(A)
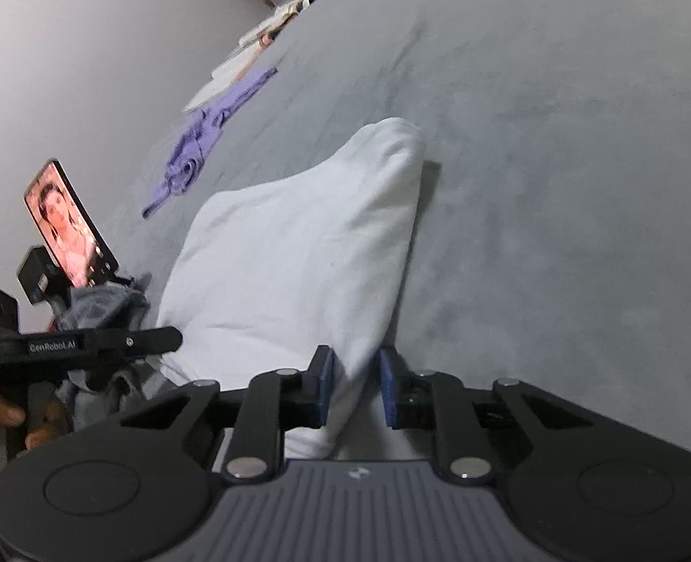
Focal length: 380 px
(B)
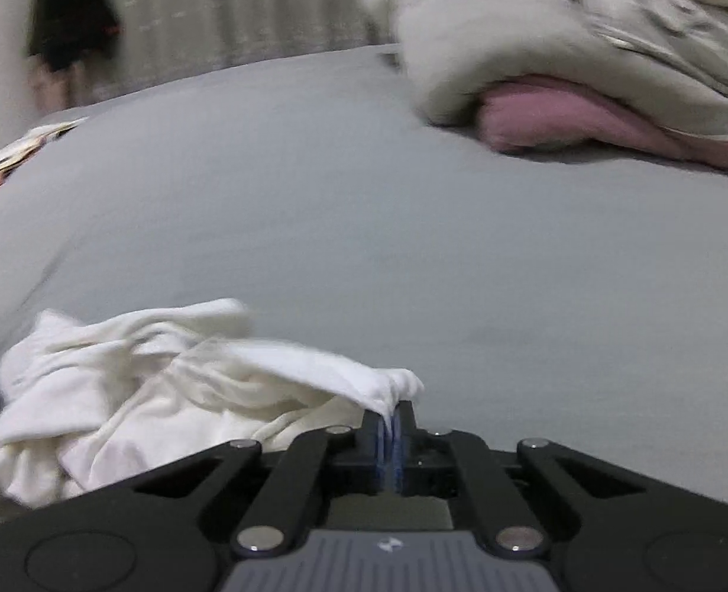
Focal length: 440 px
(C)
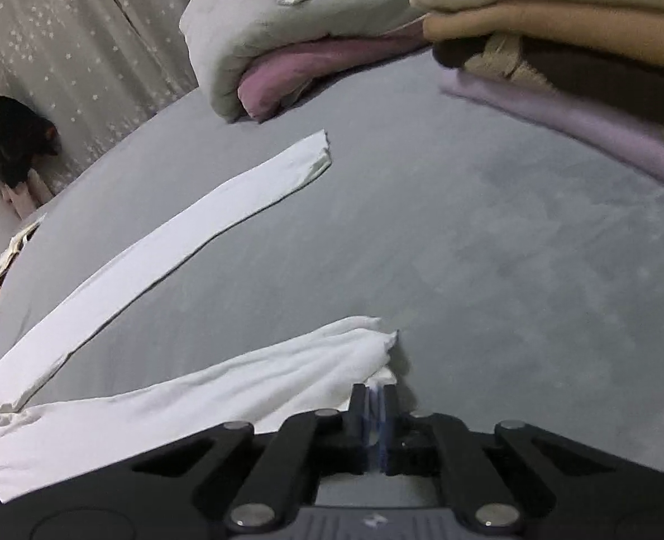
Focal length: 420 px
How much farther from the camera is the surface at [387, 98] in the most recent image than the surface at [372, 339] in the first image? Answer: 29.0 cm.
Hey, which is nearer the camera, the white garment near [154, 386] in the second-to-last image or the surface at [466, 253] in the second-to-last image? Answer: The white garment near [154, 386] in the second-to-last image.
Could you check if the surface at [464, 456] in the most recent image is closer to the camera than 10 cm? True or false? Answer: True.
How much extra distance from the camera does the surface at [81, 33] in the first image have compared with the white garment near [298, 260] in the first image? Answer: 102.6 cm.
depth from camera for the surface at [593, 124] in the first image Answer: 14.9 cm.
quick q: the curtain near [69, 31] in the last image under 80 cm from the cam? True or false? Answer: False.
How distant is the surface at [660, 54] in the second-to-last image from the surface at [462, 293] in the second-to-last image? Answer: 39.8 cm.
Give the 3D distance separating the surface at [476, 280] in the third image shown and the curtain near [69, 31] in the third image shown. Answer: 284.2 cm.
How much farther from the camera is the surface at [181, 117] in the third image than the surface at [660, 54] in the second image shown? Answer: 69.1 cm.
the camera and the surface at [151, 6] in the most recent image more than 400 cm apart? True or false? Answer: False.
